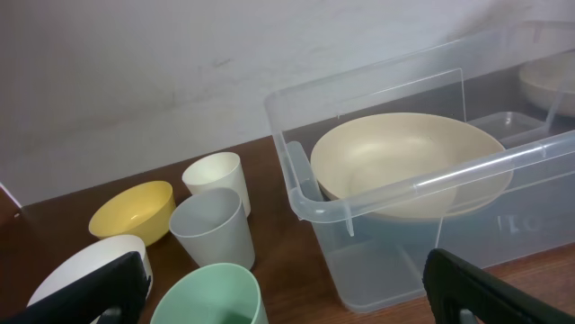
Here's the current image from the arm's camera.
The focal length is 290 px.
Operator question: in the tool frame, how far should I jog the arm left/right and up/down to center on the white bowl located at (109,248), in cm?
22.1 cm to the left / 18.0 cm down
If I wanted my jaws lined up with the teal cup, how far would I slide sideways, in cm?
5.9 cm to the left
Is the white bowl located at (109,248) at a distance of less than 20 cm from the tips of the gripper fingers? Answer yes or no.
No
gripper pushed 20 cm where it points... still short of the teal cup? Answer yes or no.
No
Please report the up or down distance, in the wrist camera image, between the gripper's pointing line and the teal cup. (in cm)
12.7 cm down
